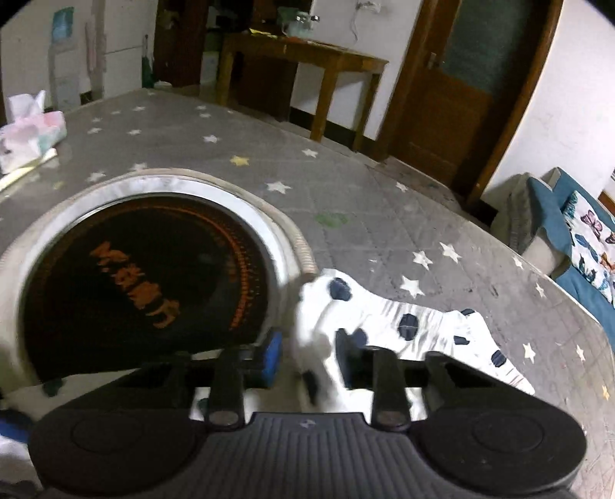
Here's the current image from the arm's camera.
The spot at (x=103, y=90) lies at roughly 80.5 inches from the camera.
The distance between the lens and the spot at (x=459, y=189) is 78.7 inches.
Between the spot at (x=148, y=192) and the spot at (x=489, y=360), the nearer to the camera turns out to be the spot at (x=489, y=360).
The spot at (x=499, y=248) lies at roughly 13.2 inches from the camera.
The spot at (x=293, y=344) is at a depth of 5.9 inches.
